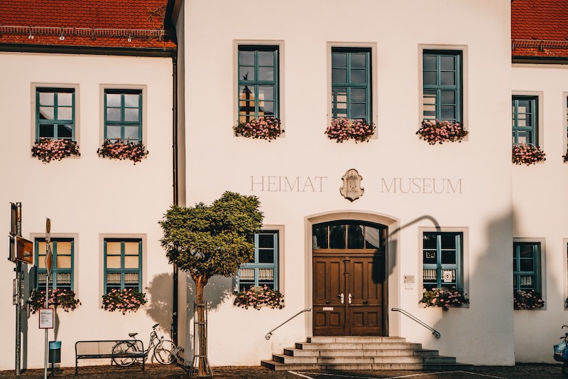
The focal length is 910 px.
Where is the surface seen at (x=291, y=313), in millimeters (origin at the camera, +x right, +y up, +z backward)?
(155, -2572, -18875)

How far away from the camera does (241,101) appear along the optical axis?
19156mm

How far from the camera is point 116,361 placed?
62.6ft

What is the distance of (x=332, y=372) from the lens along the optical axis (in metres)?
17.8

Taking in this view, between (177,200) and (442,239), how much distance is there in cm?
584

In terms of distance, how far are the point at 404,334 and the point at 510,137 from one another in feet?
15.9

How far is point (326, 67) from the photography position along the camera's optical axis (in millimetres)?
19156

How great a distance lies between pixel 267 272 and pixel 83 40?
659 centimetres

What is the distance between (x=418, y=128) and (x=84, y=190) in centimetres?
734

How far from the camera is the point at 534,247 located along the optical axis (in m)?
21.2

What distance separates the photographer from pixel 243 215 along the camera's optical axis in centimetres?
1667

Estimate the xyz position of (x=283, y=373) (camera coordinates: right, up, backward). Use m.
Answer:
(-0.01, -3.55, -17.48)

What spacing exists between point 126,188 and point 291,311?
4.50 metres

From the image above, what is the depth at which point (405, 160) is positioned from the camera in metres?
19.3

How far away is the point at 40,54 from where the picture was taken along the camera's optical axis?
1992 centimetres

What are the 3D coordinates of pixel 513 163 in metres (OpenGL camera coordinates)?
(5.32, 0.61, -20.98)

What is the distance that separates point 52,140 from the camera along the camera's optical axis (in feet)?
64.6

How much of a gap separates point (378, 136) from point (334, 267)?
2941 mm
